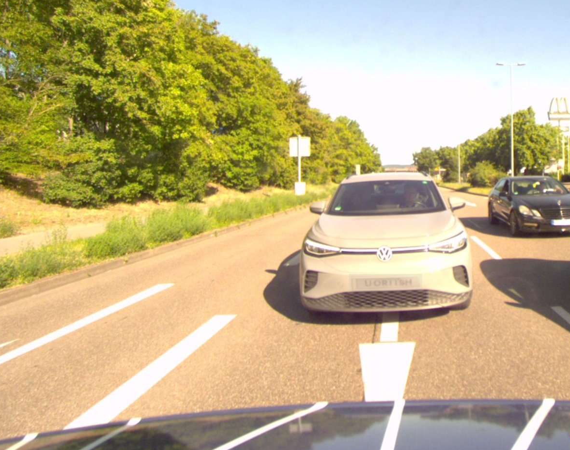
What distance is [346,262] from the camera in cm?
431

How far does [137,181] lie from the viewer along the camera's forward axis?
1910 centimetres

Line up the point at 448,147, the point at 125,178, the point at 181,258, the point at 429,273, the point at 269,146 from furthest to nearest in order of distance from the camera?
the point at 448,147
the point at 269,146
the point at 125,178
the point at 181,258
the point at 429,273

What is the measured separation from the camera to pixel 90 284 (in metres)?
8.96

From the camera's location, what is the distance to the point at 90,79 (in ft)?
52.6

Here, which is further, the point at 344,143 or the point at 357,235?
the point at 344,143

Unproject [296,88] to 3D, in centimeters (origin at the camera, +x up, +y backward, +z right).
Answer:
(1413, -4579, 154)

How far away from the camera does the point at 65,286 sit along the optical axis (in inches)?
331

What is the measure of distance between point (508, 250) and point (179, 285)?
645cm

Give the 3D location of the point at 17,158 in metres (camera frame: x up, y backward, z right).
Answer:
(2.10, -15.67, -7.61)

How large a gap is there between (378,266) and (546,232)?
6889 mm

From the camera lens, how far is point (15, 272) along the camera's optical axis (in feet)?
25.8

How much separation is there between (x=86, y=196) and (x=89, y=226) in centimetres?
144

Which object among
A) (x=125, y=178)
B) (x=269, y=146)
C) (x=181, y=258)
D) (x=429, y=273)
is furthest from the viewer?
(x=269, y=146)

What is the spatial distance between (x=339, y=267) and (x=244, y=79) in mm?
29652

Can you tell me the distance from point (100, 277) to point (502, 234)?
915 centimetres

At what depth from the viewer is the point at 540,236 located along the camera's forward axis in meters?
8.98

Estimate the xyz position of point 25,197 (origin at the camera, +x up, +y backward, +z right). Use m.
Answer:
(1.01, -16.60, -7.77)

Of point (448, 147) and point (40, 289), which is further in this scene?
point (448, 147)

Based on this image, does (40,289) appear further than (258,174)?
No

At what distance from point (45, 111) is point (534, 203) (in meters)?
17.9

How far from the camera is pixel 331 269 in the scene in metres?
4.52

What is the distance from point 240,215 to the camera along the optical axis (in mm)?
15899
